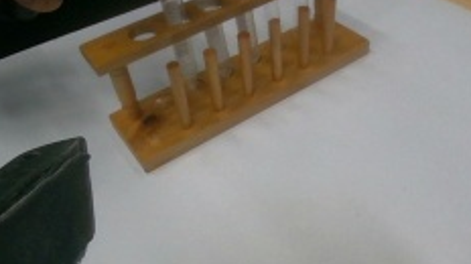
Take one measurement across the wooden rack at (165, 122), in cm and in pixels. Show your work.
Physical size: about 19.5 cm
Opposite edges: (122, 104), (333, 15)
Apparent size = sqrt((333 - 122)^2 + (104 - 15)^2) = 229 px
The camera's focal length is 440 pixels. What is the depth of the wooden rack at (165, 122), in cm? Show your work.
Depth = focal length * physical size / apparent size = 440 * 19.5 / 229 = 37.5 cm
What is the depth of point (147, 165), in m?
0.333
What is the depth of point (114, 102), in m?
0.404
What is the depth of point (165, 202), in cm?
31.6
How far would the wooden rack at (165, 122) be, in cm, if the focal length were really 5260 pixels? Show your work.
Depth = focal length * physical size / apparent size = 5260 * 19.5 / 229 = 447.9 cm
